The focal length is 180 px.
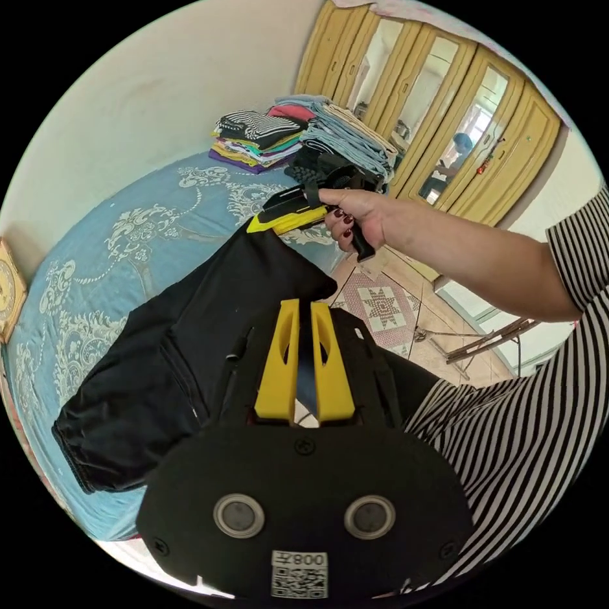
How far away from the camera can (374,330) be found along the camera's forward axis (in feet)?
3.590

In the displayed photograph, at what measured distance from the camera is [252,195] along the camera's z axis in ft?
1.981

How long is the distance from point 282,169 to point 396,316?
1.167 meters

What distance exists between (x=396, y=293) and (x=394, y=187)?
0.827m

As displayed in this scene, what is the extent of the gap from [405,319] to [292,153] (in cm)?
128.8

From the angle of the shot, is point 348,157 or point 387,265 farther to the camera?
point 387,265

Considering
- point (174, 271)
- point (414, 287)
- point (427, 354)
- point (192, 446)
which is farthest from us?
point (414, 287)

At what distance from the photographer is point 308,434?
0.161 feet

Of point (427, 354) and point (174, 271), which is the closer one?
point (174, 271)

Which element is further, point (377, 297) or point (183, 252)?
point (377, 297)

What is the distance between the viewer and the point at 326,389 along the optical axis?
6.9cm

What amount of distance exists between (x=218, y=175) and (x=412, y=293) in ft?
5.102

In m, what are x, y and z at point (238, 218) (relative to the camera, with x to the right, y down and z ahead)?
(-0.209, -0.274, 0.523)

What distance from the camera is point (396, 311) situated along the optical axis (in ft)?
4.004

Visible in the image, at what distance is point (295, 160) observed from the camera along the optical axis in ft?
2.148

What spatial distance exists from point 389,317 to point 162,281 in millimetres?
1250

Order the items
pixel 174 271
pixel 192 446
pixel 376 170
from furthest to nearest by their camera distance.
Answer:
pixel 376 170
pixel 174 271
pixel 192 446

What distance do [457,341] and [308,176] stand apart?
5.633ft

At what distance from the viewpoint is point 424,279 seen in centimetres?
152.0

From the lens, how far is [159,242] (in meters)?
0.418

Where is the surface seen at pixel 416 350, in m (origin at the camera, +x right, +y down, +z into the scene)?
(0.785, 0.313, 1.102)

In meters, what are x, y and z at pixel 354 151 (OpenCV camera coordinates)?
(0.189, -0.582, 0.537)

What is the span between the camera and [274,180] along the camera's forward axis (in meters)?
0.695
